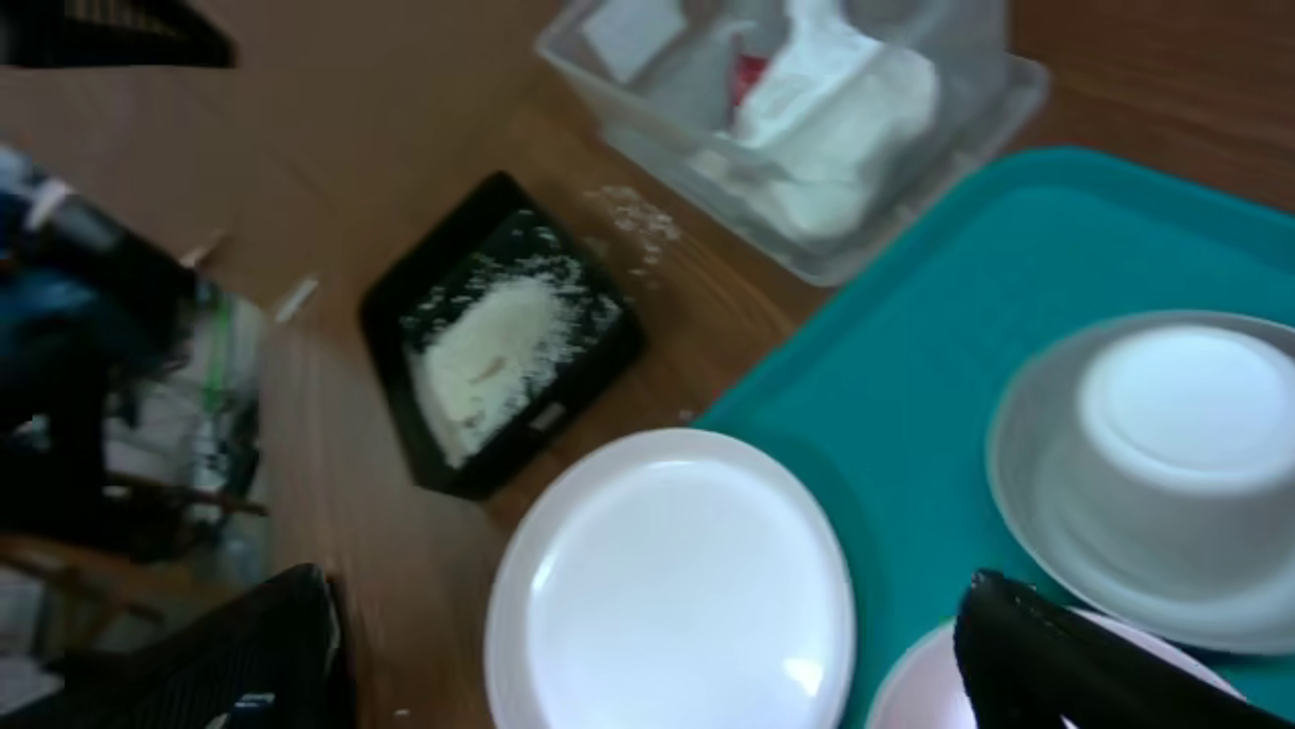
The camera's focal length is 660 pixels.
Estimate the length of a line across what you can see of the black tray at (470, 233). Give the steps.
Real size ~ 19.7 cm
Opposite edges: (396, 424), (580, 251)
Size in pixels = sqrt((580 - 396)**2 + (424 - 251)**2) = 253 px
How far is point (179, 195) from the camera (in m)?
0.65
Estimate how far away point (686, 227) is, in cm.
48.4
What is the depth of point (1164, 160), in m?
0.33
